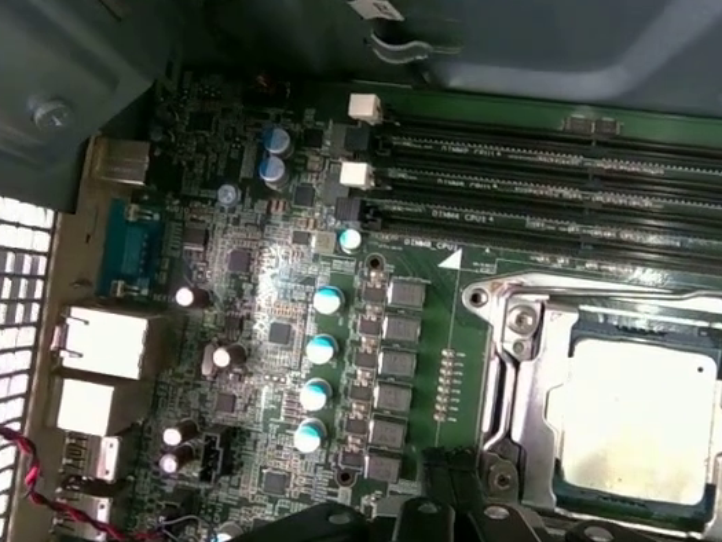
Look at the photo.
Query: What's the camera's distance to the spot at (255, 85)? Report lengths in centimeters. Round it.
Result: It's 16 cm away.
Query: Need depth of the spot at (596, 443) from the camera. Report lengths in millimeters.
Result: 156 mm from the camera.
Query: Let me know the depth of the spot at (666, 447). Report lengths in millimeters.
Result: Close to 155 mm.
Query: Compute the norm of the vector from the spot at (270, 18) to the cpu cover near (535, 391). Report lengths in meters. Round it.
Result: Roughly 0.13 m in a straight line.
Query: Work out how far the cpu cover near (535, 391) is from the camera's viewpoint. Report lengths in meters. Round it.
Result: It's 0.16 m away.
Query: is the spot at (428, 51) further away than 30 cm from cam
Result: no
